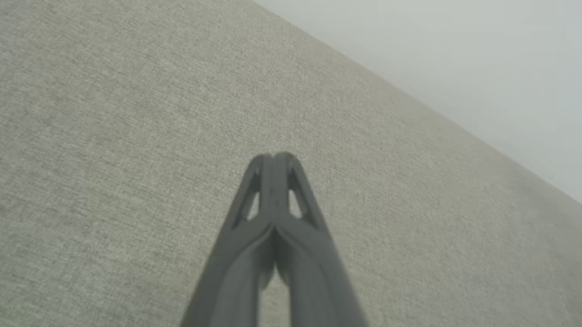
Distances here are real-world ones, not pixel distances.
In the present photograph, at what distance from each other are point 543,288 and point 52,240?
367 millimetres

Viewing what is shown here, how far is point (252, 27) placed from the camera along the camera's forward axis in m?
0.369

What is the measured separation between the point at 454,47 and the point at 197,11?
435 mm

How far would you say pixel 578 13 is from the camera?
1.825ft

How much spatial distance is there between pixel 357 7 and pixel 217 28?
31.7 centimetres

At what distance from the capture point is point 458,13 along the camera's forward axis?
573 mm

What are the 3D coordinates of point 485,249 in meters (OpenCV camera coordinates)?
(0.160, 0.071, 0.333)

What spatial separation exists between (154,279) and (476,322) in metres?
0.215

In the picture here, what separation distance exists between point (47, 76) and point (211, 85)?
0.100 metres

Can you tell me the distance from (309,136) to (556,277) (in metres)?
0.269

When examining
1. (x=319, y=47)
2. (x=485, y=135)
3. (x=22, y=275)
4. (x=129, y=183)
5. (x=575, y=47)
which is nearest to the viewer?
(x=22, y=275)

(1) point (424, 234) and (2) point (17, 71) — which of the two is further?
(1) point (424, 234)

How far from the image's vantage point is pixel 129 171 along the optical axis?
0.204 meters

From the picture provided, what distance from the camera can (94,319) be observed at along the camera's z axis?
162 mm

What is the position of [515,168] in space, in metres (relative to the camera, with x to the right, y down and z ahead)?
(0.279, 0.006, 0.497)

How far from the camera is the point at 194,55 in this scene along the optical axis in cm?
29.0

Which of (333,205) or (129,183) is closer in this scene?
(129,183)

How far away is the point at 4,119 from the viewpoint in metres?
0.186

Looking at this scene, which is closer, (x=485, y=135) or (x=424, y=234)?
(x=424, y=234)

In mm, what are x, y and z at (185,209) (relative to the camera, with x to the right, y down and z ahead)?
(-54, 23, 209)

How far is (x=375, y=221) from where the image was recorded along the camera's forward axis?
0.920 feet

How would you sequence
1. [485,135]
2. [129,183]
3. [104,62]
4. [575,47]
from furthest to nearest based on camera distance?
[485,135] → [575,47] → [104,62] → [129,183]

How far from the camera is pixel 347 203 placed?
0.904 feet
